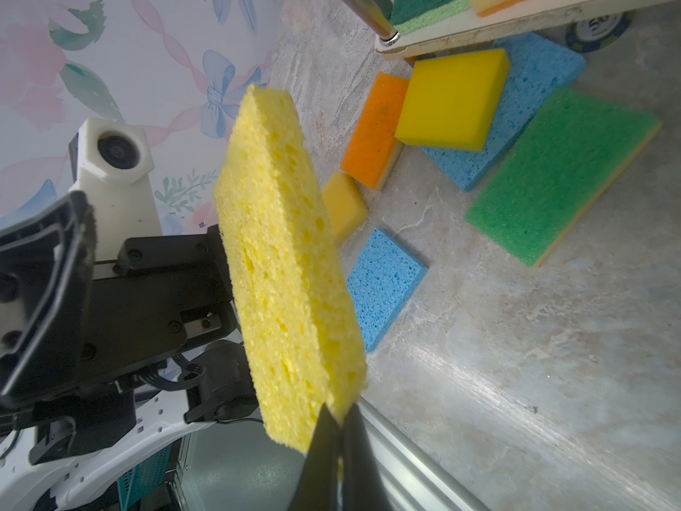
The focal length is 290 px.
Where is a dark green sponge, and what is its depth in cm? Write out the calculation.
Location: (584, 137)
Endpoints: (522, 135), (596, 199)
Size in the image = √((596 - 522)² + (199 - 135)²) = 98 px
Actual size ≈ 7.1 cm
Depth = focal length × actual size / size in the image = 290 × 7.1 / 98 = 21.0 cm
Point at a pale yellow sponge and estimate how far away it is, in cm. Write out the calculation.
Location: (292, 297)
Endpoints: (242, 99), (320, 408)
Size in the image = √((320 - 242)² + (408 - 99)²) = 319 px
Actual size ≈ 10.3 cm
Depth = focal length × actual size / size in the image = 290 × 10.3 / 319 = 9.4 cm
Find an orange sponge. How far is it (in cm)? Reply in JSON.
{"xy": [374, 147], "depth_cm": 33.9}
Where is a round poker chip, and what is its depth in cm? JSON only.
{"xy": [590, 34], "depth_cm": 22.1}
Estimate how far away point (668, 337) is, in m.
0.187
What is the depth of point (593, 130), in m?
0.204
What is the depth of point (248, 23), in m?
0.566
